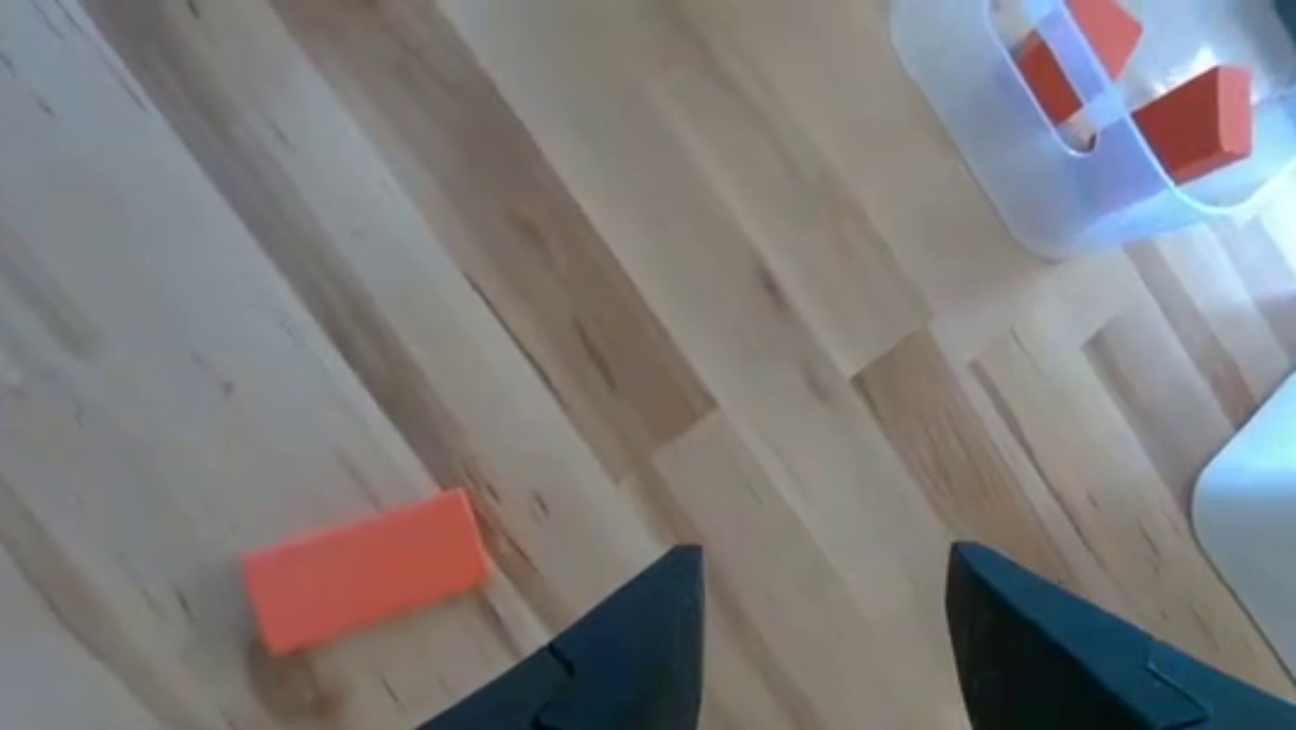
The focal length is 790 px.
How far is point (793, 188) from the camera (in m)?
0.287
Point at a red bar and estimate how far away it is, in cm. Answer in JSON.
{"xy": [363, 573], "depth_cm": 22.3}
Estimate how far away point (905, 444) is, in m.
0.291
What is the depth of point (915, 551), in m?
0.288
